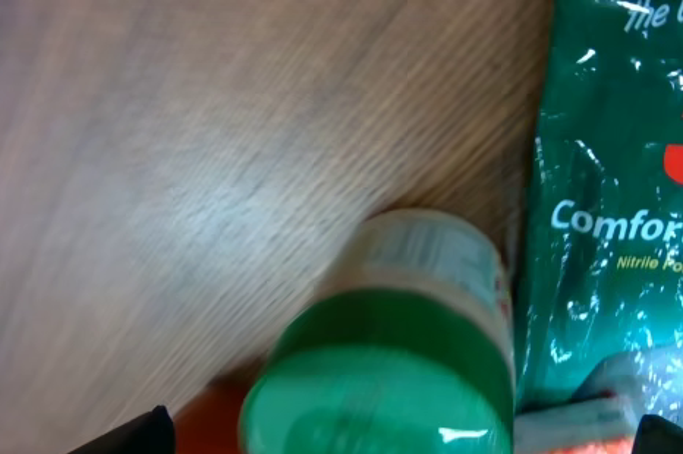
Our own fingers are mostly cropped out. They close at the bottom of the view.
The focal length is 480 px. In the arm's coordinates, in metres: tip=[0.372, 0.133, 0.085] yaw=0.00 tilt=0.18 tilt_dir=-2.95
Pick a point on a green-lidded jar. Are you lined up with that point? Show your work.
Green-lidded jar: at (375, 415)
Going straight down, the gripper lands at: (411, 398)
Gap right in the picture ≈ -0.008 m
Gap up in the picture ≈ -0.005 m
Picture right, in the arm's axes = (cos(yaw), sin(yaw)) = (cos(0.00), sin(0.00)) = (1.000, 0.000)
Picture up, in the arm's axes = (-sin(yaw), cos(yaw)) = (0.000, 1.000)
Move = gap right × picture right + gap up × picture up = -0.008 × (1.000, 0.000) + (-0.005) × (0.000, 1.000) = (-0.008, -0.005) m
New position = tip + move = (0.372, 0.133) + (-0.008, -0.005) = (0.364, 0.128) m
Distance to move = √((-0.008)² + (-0.005)²) = 0.009 m
Lined up (within 0.02 m)? 0.009 < 0.02, so yes
